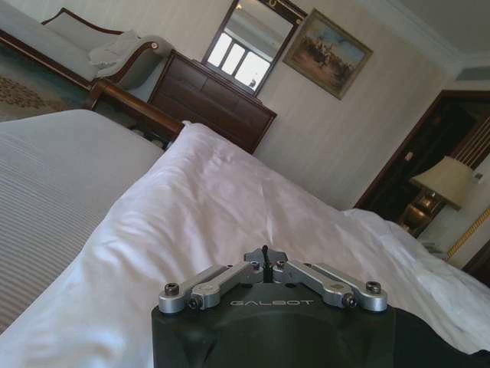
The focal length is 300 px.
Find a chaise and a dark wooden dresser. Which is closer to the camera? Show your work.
Chaise: at (60, 42), depth ~ 262.1 cm
Dark wooden dresser: at (191, 93), depth ~ 290.7 cm
Compare the depths: 262.1 < 290.7
Answer: chaise
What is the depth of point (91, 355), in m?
0.266
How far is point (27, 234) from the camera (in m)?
0.569
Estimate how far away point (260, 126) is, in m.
3.053
